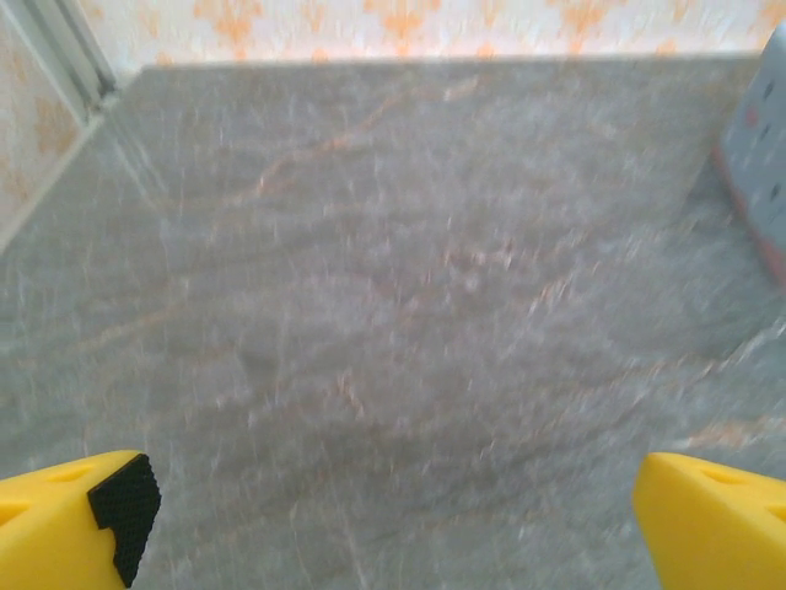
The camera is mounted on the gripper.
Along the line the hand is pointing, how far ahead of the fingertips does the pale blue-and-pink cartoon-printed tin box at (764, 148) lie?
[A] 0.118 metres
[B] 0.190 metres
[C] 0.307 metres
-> B
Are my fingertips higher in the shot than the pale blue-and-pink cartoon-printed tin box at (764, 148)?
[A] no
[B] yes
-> A
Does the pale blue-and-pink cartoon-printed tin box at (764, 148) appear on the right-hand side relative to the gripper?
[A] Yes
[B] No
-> A
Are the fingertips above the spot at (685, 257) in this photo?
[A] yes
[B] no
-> B
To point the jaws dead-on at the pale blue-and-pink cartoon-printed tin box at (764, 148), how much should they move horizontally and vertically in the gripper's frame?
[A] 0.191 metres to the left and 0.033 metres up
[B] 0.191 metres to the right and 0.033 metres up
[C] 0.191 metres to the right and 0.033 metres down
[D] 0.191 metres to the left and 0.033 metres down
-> B
